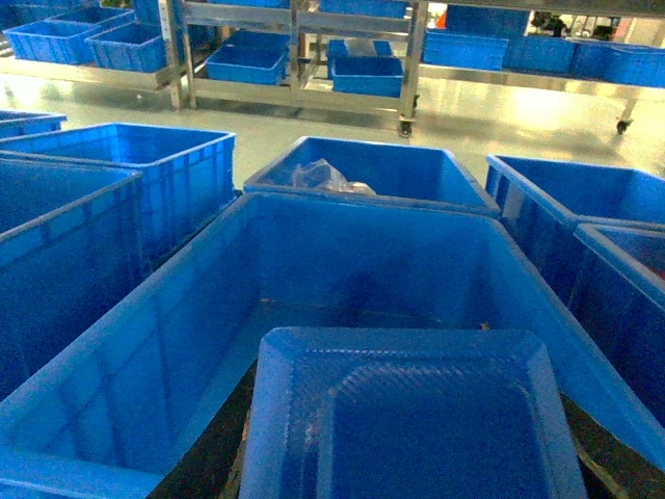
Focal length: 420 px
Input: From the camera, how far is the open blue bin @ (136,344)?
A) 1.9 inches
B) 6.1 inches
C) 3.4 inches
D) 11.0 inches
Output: D
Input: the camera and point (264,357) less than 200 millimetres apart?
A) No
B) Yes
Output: B
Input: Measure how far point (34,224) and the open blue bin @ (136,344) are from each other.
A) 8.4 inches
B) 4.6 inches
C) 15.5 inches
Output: A
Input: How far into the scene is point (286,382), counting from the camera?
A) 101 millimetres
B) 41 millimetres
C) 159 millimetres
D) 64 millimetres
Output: D
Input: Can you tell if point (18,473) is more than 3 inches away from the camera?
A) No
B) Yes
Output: B
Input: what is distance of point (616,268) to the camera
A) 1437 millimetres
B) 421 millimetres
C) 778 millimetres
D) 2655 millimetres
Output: B
